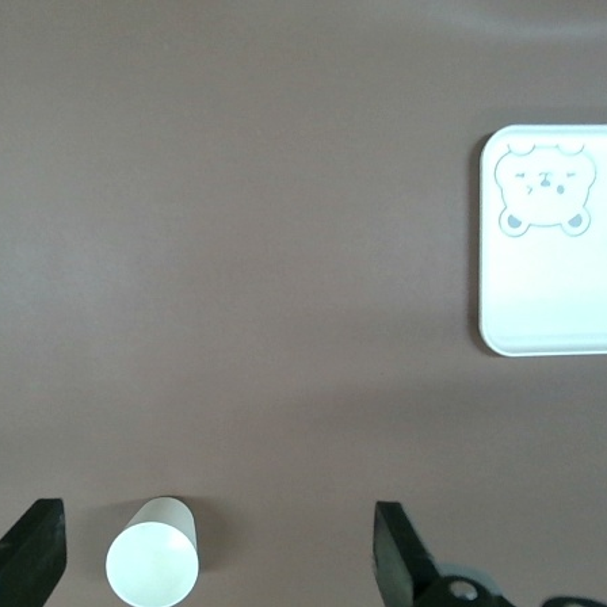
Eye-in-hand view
From the end effector's own viewpoint, up or down to point at the cup at (153,573)?

Down

How much do the fingers need to go left or right to get in line with the cup at (153,573)?

Left by 0.072 m

Please estimate how far the cup at (153,573) lies ahead of the gripper tips along its pointing axis.

Approximately 0.256 m

